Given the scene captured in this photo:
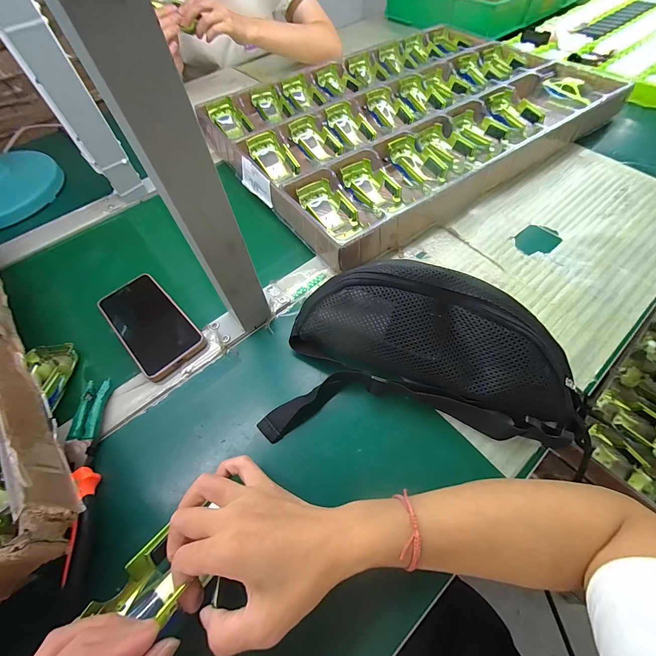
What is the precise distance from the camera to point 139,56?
16.1 centimetres

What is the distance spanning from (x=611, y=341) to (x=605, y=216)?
0.713 ft

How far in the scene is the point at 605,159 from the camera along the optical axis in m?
0.514

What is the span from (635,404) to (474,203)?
1.369ft

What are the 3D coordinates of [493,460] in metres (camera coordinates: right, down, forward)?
(0.155, 0.124, 0.294)

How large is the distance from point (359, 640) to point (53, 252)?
1.919ft

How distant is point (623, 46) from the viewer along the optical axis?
68.7 cm

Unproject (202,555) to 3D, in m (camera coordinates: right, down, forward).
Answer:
(-0.083, 0.150, 0.208)

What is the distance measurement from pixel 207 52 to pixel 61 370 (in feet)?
2.582

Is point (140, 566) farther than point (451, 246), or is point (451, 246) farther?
point (451, 246)

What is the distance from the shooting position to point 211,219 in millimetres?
246

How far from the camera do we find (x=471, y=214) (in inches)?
18.17

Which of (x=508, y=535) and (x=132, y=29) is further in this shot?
(x=508, y=535)

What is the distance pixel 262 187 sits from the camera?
1.556ft

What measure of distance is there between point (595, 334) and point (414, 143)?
36.7 cm

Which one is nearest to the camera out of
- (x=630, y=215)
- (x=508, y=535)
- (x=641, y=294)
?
(x=508, y=535)

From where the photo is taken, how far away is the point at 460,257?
42.2 centimetres

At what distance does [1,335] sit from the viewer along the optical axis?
30.0 centimetres

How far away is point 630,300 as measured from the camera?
375 mm

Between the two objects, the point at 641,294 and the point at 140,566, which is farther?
the point at 641,294

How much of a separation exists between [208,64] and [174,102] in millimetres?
793

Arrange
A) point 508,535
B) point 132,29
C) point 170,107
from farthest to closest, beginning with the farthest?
point 508,535 > point 170,107 > point 132,29

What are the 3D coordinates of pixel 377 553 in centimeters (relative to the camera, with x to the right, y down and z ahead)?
(3.4, 15.4, 21.5)
